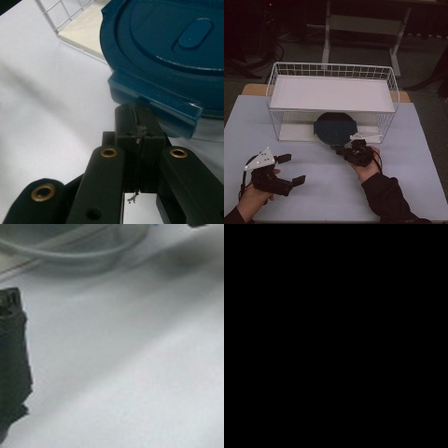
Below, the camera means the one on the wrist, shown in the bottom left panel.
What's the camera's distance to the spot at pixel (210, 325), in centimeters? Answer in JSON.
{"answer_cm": 26.7}
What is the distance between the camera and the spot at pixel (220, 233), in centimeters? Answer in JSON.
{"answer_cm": 34.3}
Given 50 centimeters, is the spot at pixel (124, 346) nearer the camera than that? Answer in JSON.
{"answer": true}
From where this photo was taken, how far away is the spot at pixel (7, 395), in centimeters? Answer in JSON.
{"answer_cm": 8.7}
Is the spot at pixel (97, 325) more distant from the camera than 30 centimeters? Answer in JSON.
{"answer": false}
